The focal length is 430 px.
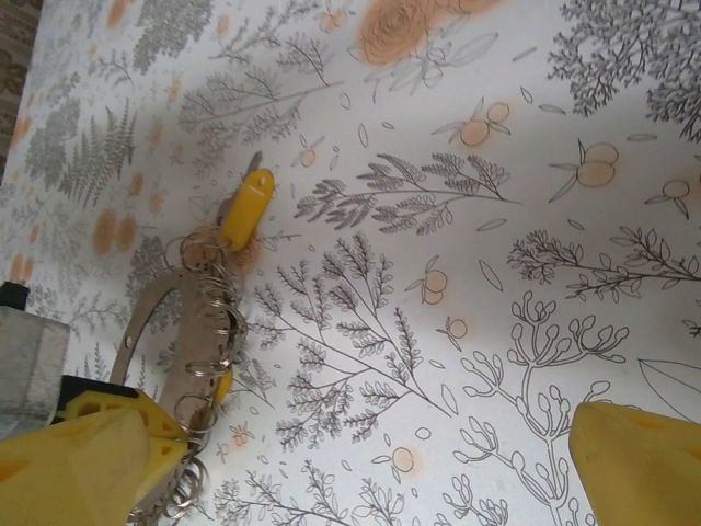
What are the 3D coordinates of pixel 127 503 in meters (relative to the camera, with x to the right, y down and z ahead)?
(-0.046, 0.049, 0.087)

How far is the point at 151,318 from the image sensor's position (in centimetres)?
28.9

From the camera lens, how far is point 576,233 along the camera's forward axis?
140 mm

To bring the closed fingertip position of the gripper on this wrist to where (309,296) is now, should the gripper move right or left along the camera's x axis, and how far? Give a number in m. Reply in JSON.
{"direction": "left", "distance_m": 0.022}

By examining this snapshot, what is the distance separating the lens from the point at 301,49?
240 mm

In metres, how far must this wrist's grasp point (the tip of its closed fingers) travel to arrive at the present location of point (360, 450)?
0.09

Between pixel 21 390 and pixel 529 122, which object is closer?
pixel 21 390

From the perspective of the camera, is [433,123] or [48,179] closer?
[433,123]

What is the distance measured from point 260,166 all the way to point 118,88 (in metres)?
0.24

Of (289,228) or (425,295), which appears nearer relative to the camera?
(425,295)

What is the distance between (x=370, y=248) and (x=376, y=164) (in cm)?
3.9

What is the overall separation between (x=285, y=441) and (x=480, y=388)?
3.93 inches

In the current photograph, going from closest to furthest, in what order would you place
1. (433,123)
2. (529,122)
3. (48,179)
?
(529,122) → (433,123) → (48,179)

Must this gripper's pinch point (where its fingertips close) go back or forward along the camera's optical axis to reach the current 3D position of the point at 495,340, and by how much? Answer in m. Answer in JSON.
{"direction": "forward", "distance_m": 0.057}

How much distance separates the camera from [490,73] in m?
0.17

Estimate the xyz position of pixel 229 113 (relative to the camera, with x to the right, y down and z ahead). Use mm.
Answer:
(-80, -96, 273)

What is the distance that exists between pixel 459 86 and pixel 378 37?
5.8 centimetres

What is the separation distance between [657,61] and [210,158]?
238 mm

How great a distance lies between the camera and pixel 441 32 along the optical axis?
0.18 meters

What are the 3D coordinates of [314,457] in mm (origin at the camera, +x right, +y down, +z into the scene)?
(-17, 86, 189)

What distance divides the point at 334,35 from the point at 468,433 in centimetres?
20.3

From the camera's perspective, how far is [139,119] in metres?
0.35

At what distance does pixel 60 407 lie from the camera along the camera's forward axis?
0.19 meters

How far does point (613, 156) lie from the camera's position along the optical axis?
0.14 m

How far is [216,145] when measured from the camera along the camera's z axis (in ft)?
0.91

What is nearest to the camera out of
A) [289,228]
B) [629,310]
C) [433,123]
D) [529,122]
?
[629,310]

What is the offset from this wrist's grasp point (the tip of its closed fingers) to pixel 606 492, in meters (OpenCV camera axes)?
(0.048, 0.009, -0.011)
